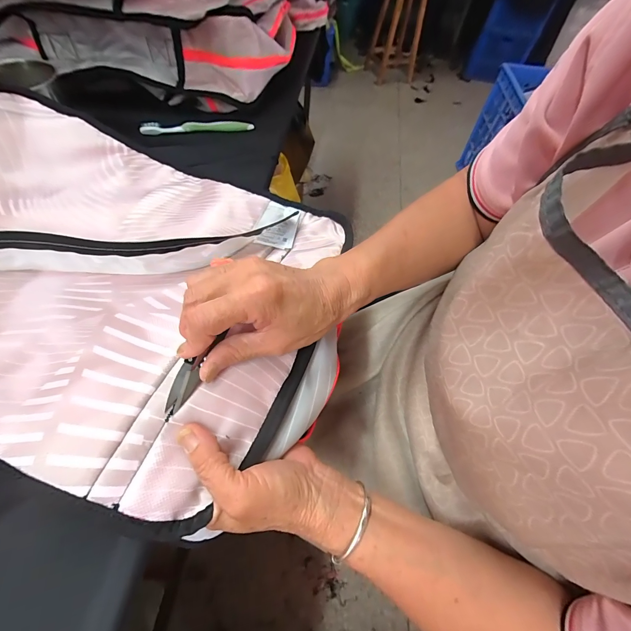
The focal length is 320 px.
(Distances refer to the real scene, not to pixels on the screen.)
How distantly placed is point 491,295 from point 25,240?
399 mm

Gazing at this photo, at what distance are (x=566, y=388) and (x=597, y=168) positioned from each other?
11.8cm

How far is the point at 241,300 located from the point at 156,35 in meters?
0.560

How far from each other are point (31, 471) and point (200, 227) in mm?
287

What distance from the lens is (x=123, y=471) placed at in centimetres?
19.2

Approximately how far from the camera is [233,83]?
53.3cm

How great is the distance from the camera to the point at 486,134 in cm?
170.1

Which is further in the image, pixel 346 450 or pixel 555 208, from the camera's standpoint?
pixel 346 450

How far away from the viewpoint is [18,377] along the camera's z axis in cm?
22.0

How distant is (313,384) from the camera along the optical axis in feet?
0.862

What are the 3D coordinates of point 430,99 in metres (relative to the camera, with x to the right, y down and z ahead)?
(0.808, -1.537, 2.387)

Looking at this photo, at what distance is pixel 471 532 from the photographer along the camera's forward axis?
0.908 ft

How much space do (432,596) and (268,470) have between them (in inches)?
5.32

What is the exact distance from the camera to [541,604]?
21.0cm

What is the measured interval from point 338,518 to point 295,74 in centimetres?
82.6

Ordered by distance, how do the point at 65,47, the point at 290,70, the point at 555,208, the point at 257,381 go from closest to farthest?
the point at 555,208
the point at 257,381
the point at 65,47
the point at 290,70

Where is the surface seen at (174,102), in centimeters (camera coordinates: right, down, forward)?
(-25.9, -38.5, 58.1)

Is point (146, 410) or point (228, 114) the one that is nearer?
point (146, 410)

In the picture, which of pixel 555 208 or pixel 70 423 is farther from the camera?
pixel 70 423

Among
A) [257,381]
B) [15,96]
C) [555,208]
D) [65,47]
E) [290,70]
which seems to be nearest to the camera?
[555,208]

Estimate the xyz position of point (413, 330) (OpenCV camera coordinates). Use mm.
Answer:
(120, 20, 402)

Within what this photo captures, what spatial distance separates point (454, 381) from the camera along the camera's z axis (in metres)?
0.211

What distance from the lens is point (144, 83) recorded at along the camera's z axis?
0.535m
